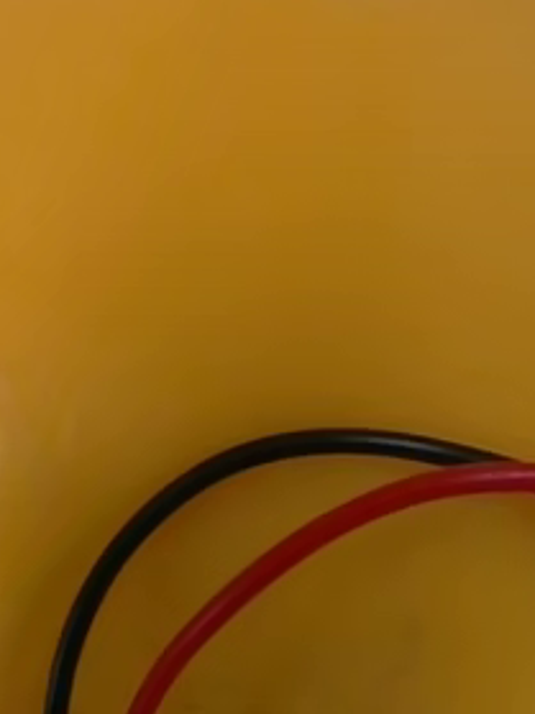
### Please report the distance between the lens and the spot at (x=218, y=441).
approx. 7.7 centimetres

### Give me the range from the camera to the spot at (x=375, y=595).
approx. 8.1 centimetres

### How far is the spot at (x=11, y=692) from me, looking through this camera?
approx. 8.3 centimetres

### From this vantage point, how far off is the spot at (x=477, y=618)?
approx. 8.2 centimetres

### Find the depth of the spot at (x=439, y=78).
approx. 7.2 centimetres

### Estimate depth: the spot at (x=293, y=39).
approx. 7.1 centimetres

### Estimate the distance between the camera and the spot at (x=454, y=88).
approx. 7.2 centimetres

